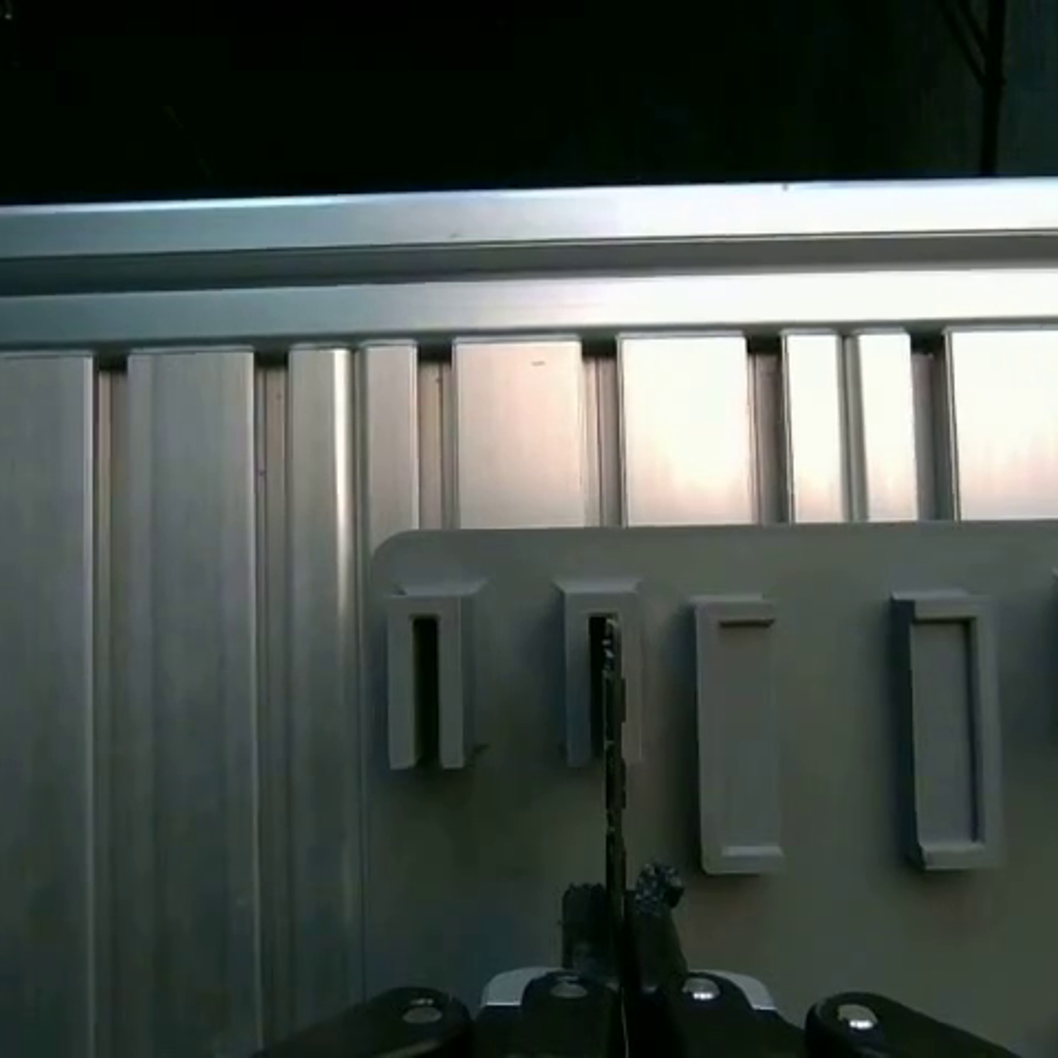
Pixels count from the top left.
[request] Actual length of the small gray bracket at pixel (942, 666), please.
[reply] It measures roughly 5.9 cm.
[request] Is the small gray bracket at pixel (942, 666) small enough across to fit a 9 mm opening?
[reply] No
